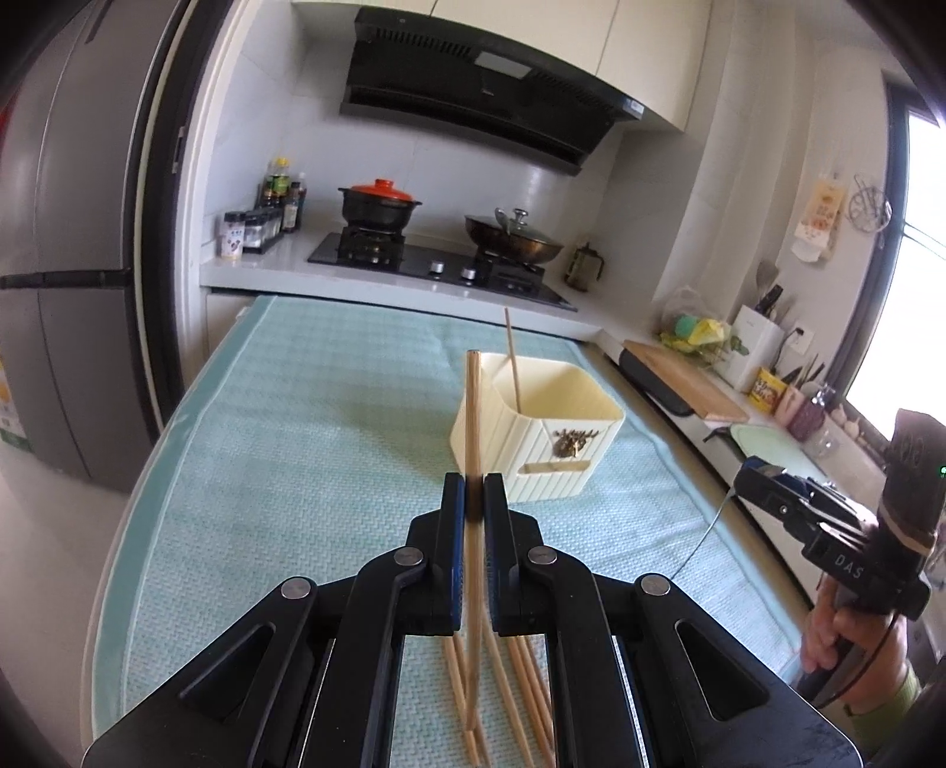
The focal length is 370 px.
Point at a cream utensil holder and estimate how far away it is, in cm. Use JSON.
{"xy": [547, 449], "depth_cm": 36.5}
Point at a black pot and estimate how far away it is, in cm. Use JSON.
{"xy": [362, 209], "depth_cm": 87.5}
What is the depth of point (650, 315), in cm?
107.1
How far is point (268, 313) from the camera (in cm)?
62.9
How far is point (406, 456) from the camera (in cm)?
42.6
